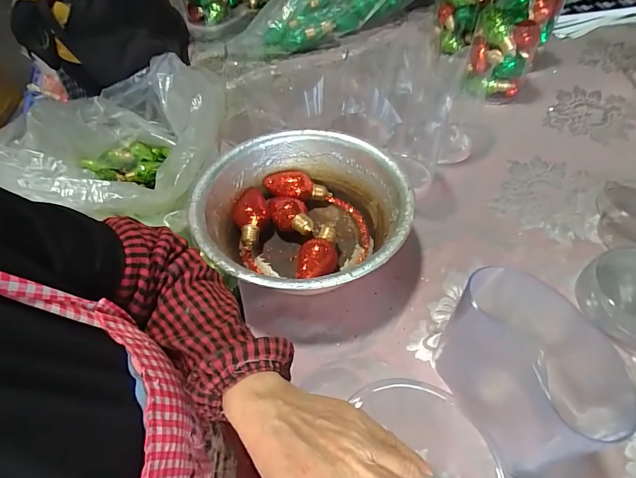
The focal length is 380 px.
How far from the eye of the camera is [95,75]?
976 millimetres

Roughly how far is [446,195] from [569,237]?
0.622 feet

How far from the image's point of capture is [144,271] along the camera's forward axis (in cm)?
32.5

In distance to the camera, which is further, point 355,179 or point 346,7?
point 346,7

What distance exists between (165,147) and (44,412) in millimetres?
917

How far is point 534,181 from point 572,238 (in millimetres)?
129

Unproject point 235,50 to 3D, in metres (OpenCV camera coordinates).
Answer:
(-0.214, -0.490, 0.995)

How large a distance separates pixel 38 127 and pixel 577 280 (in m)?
1.000

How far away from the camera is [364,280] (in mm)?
531

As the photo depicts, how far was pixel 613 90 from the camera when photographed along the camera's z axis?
834 millimetres

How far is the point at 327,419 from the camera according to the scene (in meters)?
0.256

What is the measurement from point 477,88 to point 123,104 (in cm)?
86.7

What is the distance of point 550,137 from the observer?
2.447 feet

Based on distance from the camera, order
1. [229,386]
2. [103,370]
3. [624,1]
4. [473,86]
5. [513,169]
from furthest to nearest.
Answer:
[624,1] → [473,86] → [513,169] → [229,386] → [103,370]

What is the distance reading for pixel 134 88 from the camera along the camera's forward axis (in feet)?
3.215

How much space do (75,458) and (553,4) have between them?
107.8cm

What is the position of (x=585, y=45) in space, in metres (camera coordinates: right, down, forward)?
(0.678, -0.489, 0.969)

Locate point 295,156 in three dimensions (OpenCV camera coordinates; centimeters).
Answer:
(-3.6, -13.2, 61.1)

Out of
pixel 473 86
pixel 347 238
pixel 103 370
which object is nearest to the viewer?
pixel 103 370

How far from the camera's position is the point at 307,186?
593 millimetres

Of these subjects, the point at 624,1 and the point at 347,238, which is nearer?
the point at 347,238

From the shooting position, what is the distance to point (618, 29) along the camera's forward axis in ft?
3.362
